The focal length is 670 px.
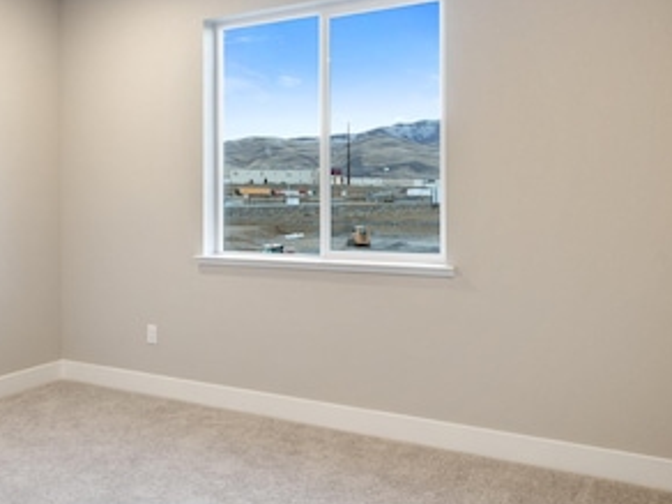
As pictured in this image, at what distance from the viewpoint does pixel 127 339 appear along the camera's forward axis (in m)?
4.33

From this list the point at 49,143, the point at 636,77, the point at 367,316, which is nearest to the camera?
the point at 636,77

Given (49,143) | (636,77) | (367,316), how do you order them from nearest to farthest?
(636,77)
(367,316)
(49,143)

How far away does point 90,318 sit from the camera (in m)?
4.43

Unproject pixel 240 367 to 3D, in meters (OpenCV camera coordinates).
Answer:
(-0.59, 0.68, 4.02)

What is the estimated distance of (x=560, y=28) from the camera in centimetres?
319

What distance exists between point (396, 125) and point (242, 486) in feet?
6.63

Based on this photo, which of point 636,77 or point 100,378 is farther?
point 100,378

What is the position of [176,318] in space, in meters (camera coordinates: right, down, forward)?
(-1.03, 0.42, 4.17)

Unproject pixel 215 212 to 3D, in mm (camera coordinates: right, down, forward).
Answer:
(-785, -253, 4200)

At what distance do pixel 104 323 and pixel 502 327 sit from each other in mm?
2555

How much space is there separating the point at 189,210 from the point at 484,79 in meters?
1.89

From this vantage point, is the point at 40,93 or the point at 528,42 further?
the point at 40,93

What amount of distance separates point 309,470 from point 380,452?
1.44 feet

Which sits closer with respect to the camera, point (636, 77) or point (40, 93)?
point (636, 77)

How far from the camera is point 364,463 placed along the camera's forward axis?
10.8 feet

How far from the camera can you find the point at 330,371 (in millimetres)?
3777

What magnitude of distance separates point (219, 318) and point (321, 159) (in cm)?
114

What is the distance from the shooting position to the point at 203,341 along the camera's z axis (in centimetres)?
410

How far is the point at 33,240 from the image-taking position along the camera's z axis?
14.0 feet

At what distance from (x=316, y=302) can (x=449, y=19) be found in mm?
1640

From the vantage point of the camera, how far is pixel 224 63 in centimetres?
415

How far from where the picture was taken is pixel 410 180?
3720mm
